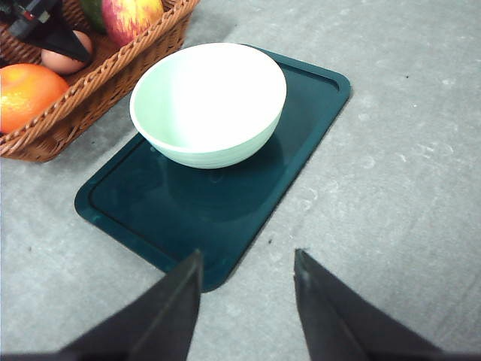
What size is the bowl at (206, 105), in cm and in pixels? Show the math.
Physical size: about 12.8 cm
Edge pixels: (130, 105), (282, 105)
Size in the image = 282 - 130 = 152 px
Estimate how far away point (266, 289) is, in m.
0.26
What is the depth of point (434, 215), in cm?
27.8
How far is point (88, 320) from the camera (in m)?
0.26
